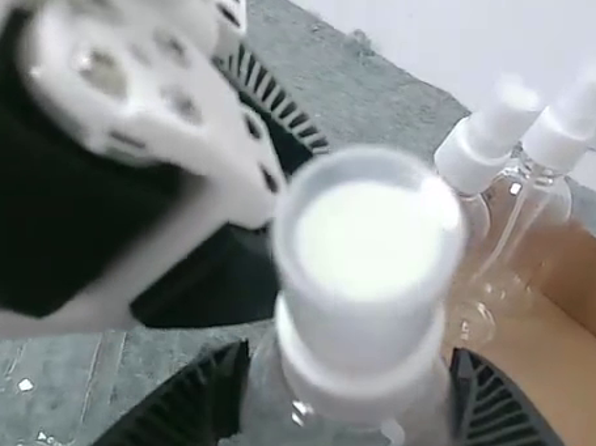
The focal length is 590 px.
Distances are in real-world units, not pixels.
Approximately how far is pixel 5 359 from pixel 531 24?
42.2cm

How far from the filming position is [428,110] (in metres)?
0.496

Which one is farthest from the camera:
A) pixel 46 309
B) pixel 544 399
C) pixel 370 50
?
pixel 370 50

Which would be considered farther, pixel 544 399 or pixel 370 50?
pixel 370 50

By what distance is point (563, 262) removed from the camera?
325 millimetres

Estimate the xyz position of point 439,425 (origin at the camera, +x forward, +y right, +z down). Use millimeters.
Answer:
(107, 26, 38)

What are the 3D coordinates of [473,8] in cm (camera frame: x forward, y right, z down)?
(48.6, 14.4, -17.6)

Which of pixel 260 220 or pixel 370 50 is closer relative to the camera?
pixel 260 220

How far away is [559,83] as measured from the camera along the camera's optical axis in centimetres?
45.3

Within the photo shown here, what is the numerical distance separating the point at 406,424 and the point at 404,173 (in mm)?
49

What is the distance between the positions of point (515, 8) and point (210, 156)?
1.461ft

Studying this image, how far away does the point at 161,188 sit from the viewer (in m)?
0.091

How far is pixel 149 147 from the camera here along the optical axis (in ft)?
0.268

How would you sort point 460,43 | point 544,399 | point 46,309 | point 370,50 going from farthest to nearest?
point 370,50 → point 460,43 → point 544,399 → point 46,309

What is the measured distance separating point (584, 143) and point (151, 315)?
0.196 meters

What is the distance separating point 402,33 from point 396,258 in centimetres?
50.4

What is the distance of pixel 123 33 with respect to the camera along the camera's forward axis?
83mm

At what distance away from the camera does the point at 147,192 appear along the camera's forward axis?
0.089 metres

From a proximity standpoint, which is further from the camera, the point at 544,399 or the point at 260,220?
the point at 544,399

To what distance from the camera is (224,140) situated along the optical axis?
0.296 feet

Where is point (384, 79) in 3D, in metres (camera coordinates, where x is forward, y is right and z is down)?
(0.525, 0.077, -0.128)

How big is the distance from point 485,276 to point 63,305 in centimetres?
25.8

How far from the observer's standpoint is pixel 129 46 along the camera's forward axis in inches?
3.24
